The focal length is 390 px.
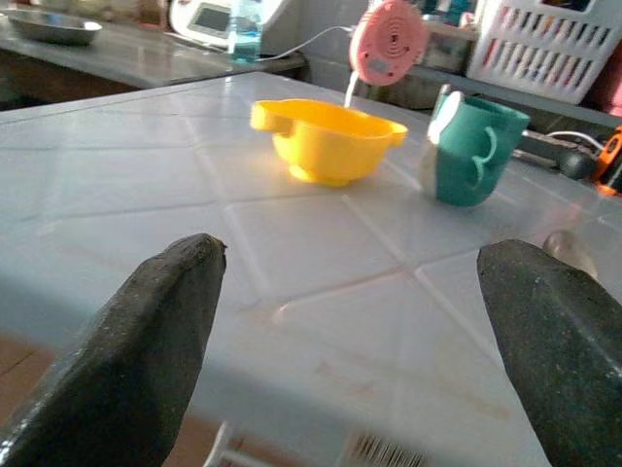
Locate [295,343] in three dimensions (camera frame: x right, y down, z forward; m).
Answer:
(-0.006, 0.057, 0.185)

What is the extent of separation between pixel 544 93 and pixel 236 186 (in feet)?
2.276

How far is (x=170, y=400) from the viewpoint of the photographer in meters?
0.069

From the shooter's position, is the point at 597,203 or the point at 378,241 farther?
the point at 597,203

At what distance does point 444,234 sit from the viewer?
1.062ft

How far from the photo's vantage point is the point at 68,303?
180mm

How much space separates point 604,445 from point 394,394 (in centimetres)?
12.0

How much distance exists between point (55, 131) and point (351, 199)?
0.265m

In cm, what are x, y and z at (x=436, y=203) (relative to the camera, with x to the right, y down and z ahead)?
(12.6, -1.8, 38.2)

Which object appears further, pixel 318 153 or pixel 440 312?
pixel 318 153

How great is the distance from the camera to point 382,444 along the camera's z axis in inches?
6.14

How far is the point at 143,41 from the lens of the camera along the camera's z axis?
2.954 ft

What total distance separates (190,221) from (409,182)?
0.811 feet

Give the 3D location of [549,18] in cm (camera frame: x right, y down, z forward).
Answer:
(42.6, -35.6, 68.9)

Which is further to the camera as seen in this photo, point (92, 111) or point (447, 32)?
point (447, 32)

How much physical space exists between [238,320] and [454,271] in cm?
16.1

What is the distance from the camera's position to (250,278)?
0.220 meters

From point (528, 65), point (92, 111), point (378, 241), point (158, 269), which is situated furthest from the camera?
point (528, 65)

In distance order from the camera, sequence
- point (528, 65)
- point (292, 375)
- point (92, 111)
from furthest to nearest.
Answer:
point (528, 65)
point (92, 111)
point (292, 375)

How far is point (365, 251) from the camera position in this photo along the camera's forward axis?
0.275 m

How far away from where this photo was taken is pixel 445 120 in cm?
35.0

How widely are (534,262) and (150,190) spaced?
26.4 cm

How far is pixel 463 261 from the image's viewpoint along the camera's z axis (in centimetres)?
29.2
